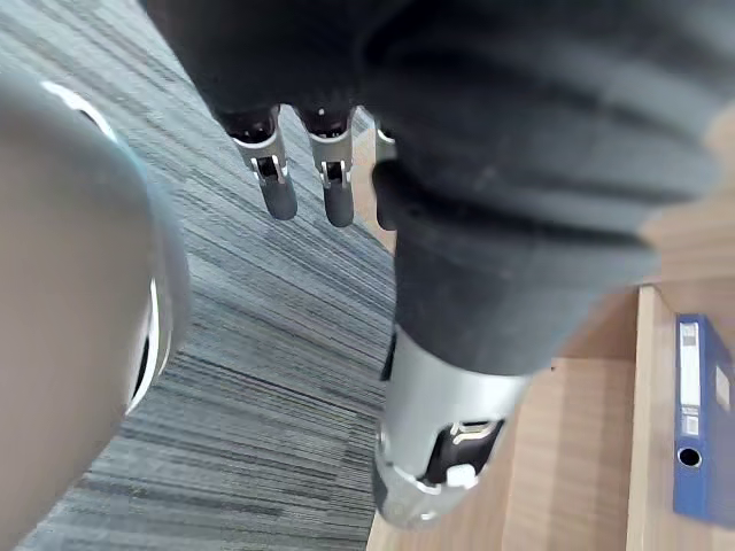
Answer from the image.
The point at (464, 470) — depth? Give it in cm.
About 7.8 cm
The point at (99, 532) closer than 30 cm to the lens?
No
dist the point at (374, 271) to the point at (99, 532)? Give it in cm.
About 60.5 cm
